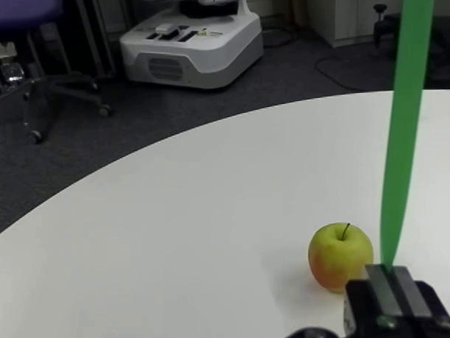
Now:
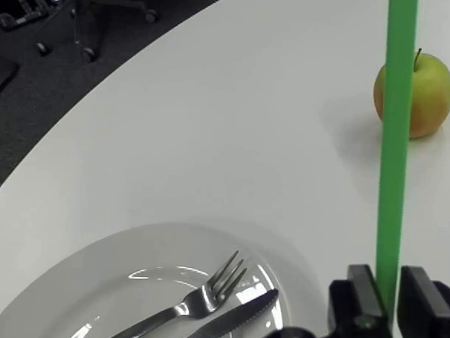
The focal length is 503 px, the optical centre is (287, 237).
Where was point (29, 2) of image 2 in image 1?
out of view
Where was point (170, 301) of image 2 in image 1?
out of view
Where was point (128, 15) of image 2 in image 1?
[82, 106]
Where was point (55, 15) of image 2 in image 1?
[8, 95]
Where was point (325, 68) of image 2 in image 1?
[268, 215]
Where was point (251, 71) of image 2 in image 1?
[202, 206]
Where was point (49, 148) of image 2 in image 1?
out of view
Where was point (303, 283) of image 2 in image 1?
out of view
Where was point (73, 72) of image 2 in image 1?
[16, 151]
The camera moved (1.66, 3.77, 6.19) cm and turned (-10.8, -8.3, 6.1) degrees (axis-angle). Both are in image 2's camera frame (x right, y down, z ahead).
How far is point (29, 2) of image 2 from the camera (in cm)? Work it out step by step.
In image 1: out of view, so can't triangulate
Depth ≈ 273.6 cm
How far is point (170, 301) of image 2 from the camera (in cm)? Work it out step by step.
In image 1: out of view, so can't triangulate
Depth ≈ 38.9 cm
